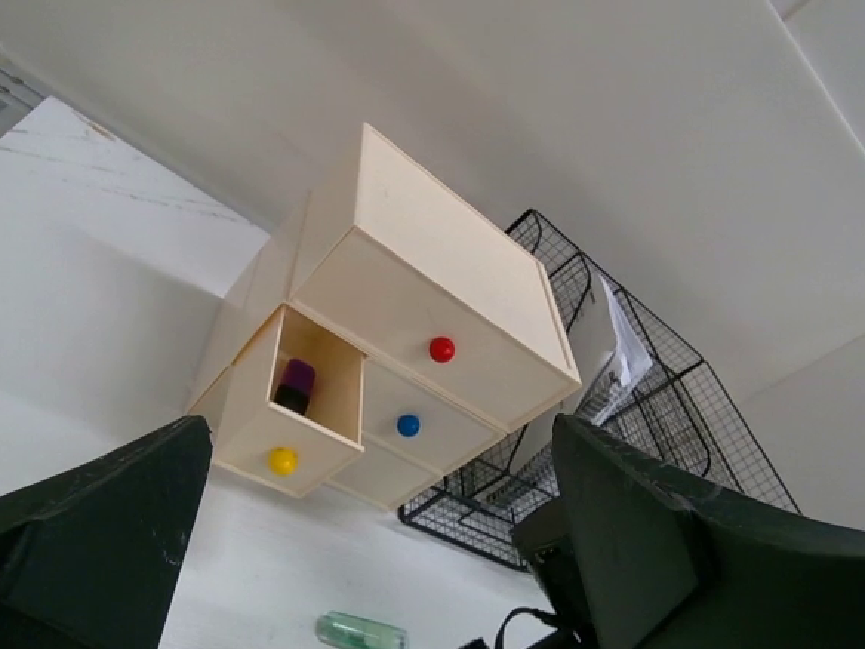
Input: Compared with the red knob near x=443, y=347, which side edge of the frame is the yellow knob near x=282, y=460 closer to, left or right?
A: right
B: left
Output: B: left
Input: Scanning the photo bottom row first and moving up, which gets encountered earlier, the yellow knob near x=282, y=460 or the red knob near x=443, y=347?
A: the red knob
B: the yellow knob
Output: B: the yellow knob
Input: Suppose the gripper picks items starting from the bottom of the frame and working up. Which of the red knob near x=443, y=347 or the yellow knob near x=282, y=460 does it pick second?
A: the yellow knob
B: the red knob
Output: B: the red knob
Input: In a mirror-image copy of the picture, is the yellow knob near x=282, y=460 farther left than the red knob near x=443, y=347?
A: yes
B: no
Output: B: no
